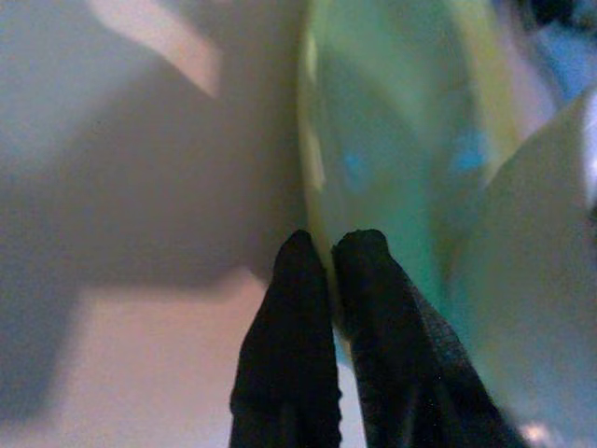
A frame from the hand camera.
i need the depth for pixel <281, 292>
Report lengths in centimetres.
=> 7.1 centimetres
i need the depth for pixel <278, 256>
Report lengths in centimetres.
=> 8.2 centimetres
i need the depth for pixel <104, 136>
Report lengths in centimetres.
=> 8.4 centimetres
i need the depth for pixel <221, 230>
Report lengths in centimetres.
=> 9.8 centimetres
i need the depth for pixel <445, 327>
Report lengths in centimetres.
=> 6.7 centimetres
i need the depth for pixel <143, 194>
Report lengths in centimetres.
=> 8.8 centimetres
